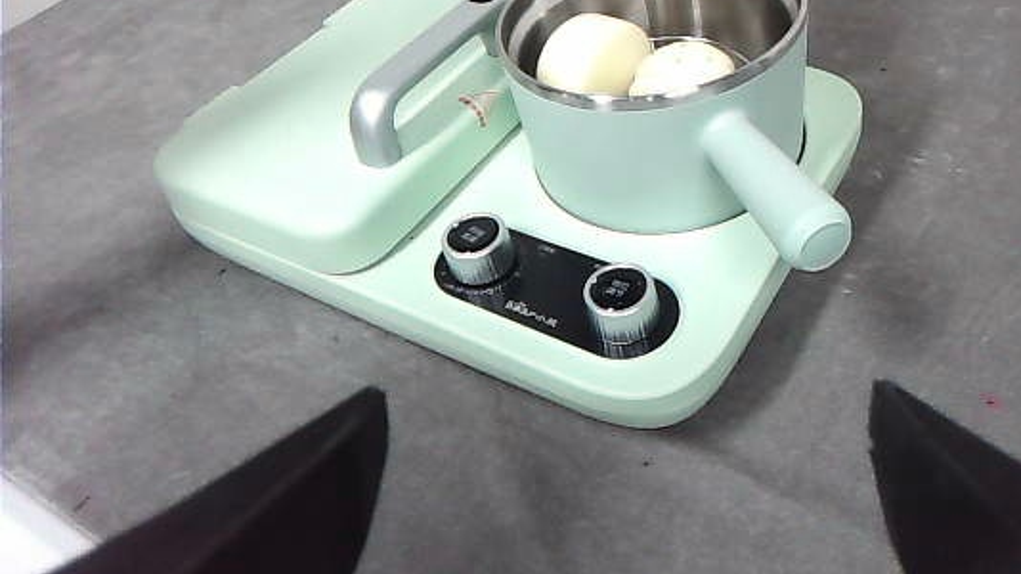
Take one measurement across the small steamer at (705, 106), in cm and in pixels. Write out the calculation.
Actual size ≈ 14.0 cm
Opposite edges: (526, 139), (803, 89)
Apparent size = sqrt((803 - 526)^2 + (139 - 89)^2) = 281 px
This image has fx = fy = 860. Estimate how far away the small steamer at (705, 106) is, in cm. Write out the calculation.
Depth = focal length * actual size / apparent size = 860 * 14.0 / 281 = 42.8 cm
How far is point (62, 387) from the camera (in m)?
0.49
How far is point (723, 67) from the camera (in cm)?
43.1
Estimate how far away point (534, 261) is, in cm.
43.2
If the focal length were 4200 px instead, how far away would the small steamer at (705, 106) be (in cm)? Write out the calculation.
Depth = focal length * actual size / apparent size = 4200 * 14.0 / 281 = 209.3 cm
